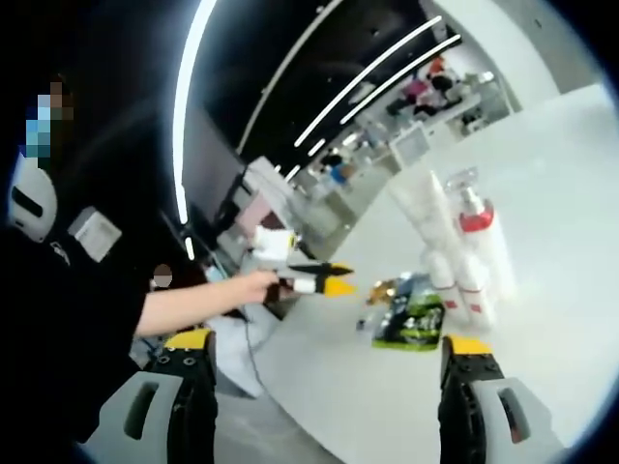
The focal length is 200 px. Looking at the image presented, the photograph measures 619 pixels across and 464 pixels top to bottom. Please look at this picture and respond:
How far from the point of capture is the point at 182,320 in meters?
0.304

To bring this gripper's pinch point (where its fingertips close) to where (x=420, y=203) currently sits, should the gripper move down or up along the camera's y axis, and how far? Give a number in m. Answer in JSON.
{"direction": "up", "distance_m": 0.095}

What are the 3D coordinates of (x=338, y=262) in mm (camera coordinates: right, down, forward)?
(53, 69, 693)

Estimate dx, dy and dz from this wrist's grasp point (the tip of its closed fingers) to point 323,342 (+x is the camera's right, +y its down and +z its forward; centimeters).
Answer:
(-0.9, 15.2, 26.1)

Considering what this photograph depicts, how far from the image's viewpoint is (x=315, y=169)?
5.076 meters

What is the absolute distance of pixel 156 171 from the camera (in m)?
2.159

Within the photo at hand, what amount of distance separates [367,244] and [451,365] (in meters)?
0.591

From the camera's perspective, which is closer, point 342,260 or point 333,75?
point 342,260

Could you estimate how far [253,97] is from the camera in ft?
8.467

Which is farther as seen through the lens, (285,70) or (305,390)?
(285,70)

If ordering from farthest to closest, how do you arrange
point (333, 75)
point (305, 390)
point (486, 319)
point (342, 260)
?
point (333, 75), point (342, 260), point (305, 390), point (486, 319)

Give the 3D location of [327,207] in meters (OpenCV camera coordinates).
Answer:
(0.097, -0.652, 3.809)

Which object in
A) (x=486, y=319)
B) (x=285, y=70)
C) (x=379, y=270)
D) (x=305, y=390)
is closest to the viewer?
(x=486, y=319)

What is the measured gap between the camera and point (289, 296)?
382 millimetres

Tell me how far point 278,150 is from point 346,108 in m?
2.073

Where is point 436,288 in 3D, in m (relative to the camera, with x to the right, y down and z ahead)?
(0.123, 0.050, 0.193)

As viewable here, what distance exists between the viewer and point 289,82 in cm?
271.6

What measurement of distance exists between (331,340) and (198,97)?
2.994m

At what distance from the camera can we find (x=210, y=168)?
666mm

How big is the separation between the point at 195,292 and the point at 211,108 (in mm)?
3081

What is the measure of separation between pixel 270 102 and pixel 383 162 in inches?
91.61

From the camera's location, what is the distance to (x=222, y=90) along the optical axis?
2010 millimetres

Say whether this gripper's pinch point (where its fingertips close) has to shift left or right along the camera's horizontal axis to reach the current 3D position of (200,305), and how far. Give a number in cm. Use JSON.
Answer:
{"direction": "left", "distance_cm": 23.8}

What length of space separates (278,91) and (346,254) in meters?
3.485

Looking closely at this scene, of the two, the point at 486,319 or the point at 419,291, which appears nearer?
the point at 486,319

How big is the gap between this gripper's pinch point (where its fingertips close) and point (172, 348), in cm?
10.3

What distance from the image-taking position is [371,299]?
397 millimetres
